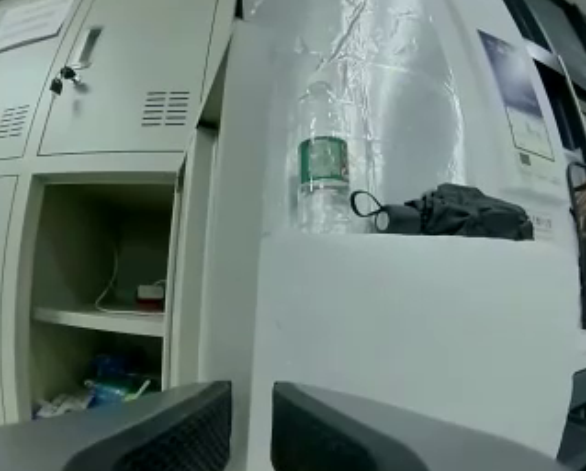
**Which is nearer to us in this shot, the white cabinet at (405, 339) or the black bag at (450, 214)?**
The white cabinet is closest.

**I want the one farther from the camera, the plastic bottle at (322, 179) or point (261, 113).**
I think the plastic bottle at (322, 179).

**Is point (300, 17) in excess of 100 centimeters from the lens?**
no

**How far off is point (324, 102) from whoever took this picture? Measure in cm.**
Around 37.2 centimeters.

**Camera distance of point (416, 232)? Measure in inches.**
Point (416, 232) sits about 13.0 inches away.

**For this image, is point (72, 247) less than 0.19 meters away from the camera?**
no

